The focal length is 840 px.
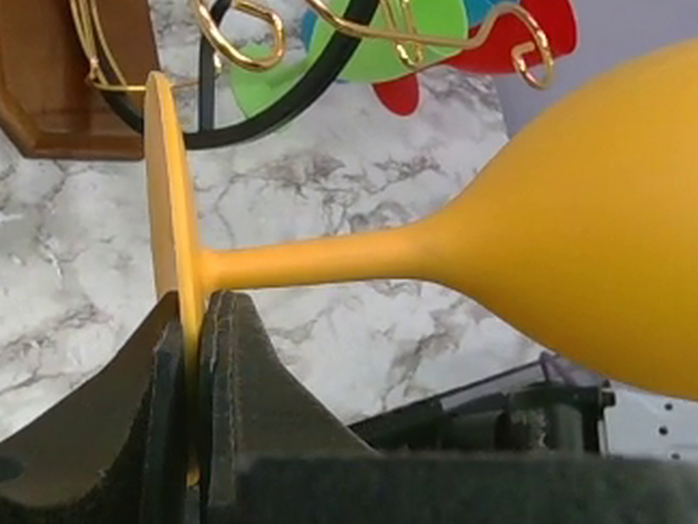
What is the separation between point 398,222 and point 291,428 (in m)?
0.679

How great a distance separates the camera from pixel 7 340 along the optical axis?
18.07 inches

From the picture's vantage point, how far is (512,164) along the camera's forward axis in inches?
6.57

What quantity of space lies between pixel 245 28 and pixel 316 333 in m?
0.250

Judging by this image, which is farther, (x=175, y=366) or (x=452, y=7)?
(x=452, y=7)

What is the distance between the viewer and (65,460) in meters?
0.075

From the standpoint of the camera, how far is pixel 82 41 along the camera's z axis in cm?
50.7

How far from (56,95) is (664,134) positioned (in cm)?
42.6

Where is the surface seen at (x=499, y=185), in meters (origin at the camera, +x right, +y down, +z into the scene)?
(0.028, -0.015, 0.165)

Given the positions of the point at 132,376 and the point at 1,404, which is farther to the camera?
the point at 1,404

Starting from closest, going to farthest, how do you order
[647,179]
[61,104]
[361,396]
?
[647,179] → [61,104] → [361,396]

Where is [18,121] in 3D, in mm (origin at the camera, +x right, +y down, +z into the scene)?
(-197, -84, 479)

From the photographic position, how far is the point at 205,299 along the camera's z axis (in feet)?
0.486

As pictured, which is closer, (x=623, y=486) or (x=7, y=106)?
(x=623, y=486)

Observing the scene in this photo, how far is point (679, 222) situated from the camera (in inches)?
6.02

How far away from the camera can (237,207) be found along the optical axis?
61.7 cm

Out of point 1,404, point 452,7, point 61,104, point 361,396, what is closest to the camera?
point 1,404

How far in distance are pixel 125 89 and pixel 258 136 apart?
128 millimetres

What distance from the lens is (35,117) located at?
48.5 cm

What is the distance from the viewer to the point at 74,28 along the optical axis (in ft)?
1.714

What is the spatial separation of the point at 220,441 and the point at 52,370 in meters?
0.425

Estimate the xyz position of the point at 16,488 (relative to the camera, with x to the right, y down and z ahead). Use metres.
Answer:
(-0.026, 0.018, 0.064)

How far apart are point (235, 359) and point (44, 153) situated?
0.431 meters
